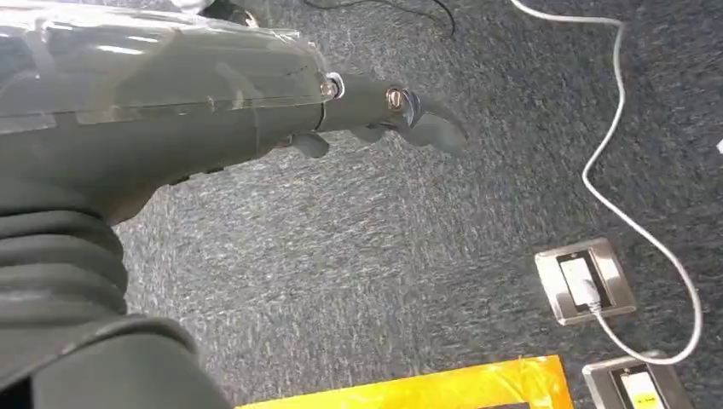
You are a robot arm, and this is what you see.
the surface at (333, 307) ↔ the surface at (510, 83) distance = 507 mm
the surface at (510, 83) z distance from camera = 655 mm
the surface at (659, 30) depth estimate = 609 mm
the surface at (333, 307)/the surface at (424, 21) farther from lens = the surface at (424, 21)
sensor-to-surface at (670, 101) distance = 572 mm
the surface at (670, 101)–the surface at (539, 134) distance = 200 mm
